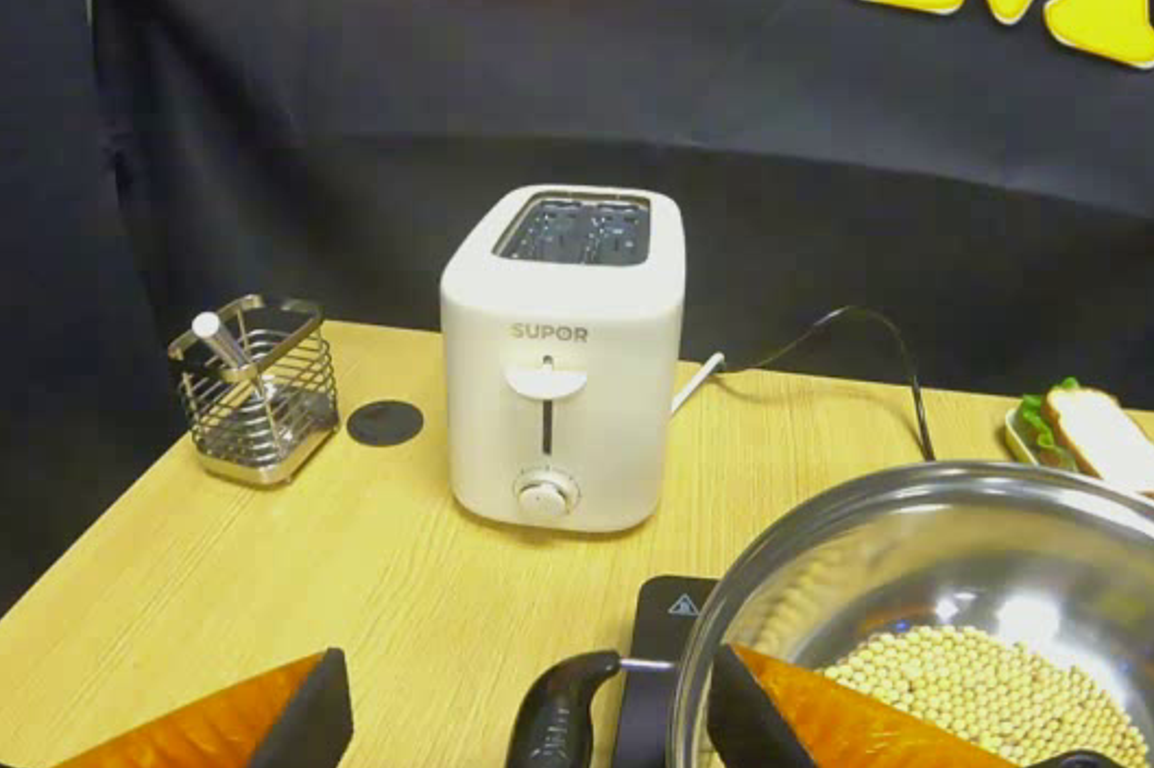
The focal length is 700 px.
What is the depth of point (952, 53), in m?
0.458
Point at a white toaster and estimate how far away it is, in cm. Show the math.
Location: (566, 273)
Endpoints: (443, 358), (677, 358)
Size in the image = 677 - 443 = 234 px
Actual size ≈ 11.0 cm
Distance = focal length × actual size / size in the image = 700 × 11.0 / 234 = 32.9 cm
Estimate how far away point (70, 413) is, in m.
0.571
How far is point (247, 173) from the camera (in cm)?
59.0
